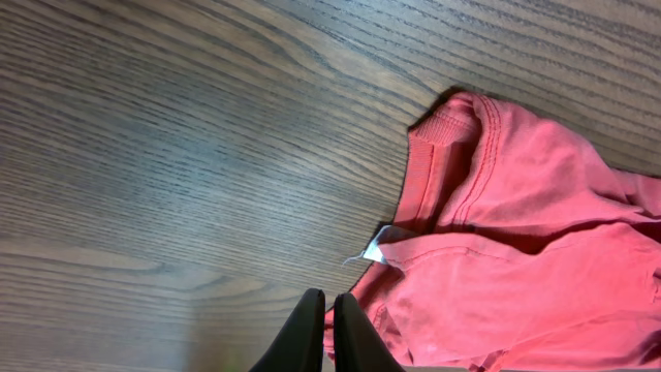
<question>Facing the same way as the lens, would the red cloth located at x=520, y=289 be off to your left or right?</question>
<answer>Right</answer>
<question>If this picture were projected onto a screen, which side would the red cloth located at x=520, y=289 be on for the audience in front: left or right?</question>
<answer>Right</answer>
